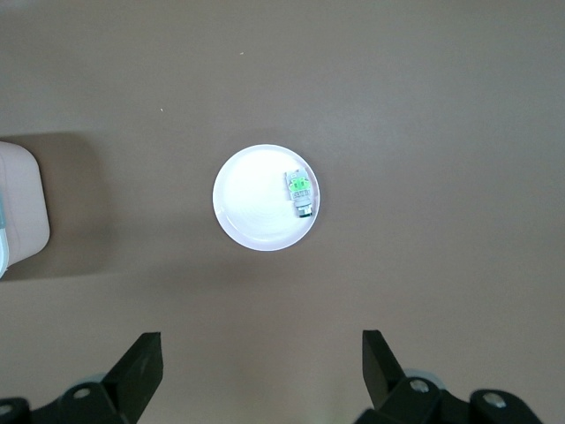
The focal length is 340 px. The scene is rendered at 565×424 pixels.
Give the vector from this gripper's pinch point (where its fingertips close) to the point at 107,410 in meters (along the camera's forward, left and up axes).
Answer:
(-0.068, 0.039, 0.004)

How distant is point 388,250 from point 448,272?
0.120 m

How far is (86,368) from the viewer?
2.130 feet

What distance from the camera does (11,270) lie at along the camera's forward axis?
624 millimetres

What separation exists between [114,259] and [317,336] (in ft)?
1.317

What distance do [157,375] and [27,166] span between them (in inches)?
22.41

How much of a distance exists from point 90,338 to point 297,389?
0.407 m

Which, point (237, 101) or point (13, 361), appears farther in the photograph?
point (13, 361)

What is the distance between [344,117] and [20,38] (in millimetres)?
564

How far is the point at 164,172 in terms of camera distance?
1.971 ft

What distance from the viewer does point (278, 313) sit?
0.634m

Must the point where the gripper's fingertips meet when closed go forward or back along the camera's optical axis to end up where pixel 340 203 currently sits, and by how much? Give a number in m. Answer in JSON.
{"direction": "forward", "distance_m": 0.443}

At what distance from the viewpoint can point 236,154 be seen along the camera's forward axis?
22.86 inches

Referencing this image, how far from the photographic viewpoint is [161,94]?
0.583 metres

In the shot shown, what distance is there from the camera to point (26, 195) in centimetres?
53.9

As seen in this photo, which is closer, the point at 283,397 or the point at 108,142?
the point at 108,142

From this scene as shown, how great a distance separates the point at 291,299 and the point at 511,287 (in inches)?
16.02

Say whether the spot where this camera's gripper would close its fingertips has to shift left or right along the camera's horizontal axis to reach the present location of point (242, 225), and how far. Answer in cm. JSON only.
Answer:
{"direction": "left", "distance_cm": 6.4}

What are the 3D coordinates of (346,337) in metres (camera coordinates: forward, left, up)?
(0.640, -0.116, -0.233)

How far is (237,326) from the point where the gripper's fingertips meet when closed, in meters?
0.503

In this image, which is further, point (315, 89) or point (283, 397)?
point (283, 397)

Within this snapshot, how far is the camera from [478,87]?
22.82 inches

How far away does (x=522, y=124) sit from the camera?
58.7 cm

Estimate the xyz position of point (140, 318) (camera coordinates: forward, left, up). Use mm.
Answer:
(636, 269, -196)

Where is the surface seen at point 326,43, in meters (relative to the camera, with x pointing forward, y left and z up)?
(0.571, -0.070, 0.285)
